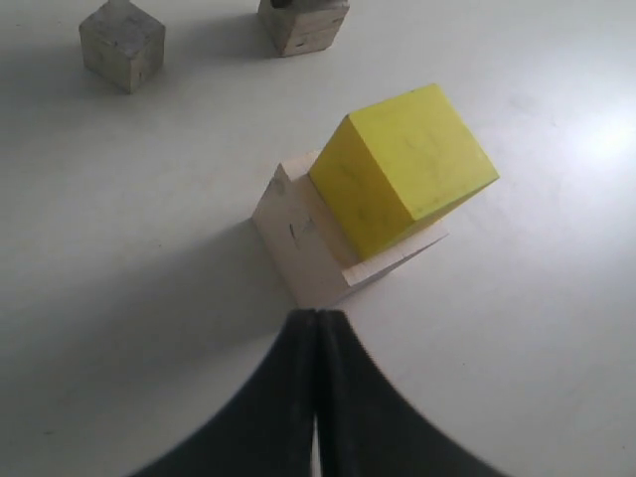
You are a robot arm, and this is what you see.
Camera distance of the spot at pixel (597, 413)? 37.3 cm
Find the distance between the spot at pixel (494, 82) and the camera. 49.2 cm
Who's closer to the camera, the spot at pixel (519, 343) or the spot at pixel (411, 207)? the spot at pixel (411, 207)
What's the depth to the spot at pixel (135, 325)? 29.2 cm
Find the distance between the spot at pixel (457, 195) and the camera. 23.2 cm
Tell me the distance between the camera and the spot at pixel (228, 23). 41.1 cm
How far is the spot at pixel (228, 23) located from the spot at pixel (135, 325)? 25.7 cm
